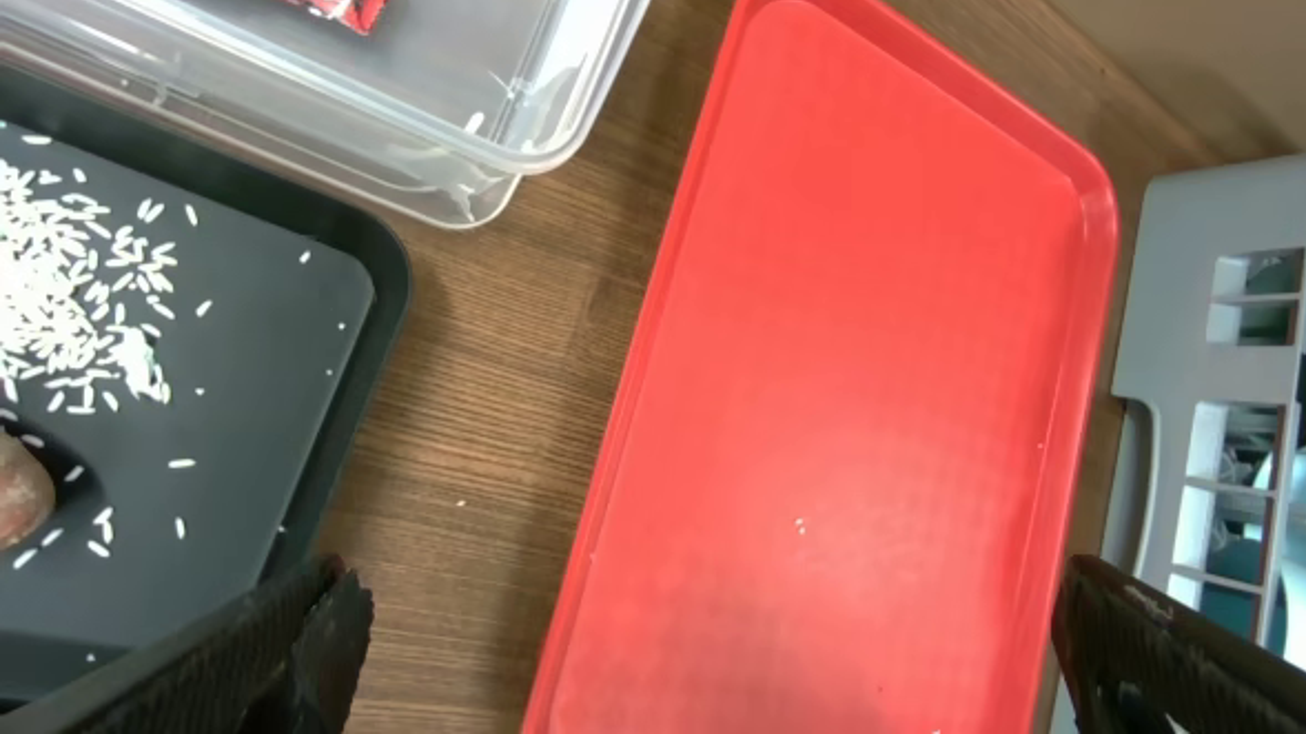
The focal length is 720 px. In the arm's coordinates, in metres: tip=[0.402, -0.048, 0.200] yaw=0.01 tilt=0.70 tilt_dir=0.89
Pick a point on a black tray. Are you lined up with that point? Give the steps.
Black tray: at (41, 659)
Going straight down, the gripper lands at: (453, 451)
Gap right in the picture ≈ -0.122 m
Gap up in the picture ≈ -0.060 m
Picture right, in the arm's axes = (cos(yaw), sin(yaw)) = (cos(0.01), sin(0.01)) = (1.000, 0.010)
Picture up, in the arm's axes = (-sin(yaw), cos(yaw)) = (-0.010, 1.000)
Move = gap right · picture right + gap up · picture up = -0.122 · (1.000, 0.010) + (-0.060) · (-0.010, 1.000) = (-0.121, -0.061) m
Goal = tip + move = (0.402, -0.048) + (-0.121, -0.061) = (0.281, -0.109) m
Length of the move = √((-0.121)² + (-0.061)²) = 0.136 m
Lined up (within 0.02 m)? 0.136 ≥ 0.02, so no
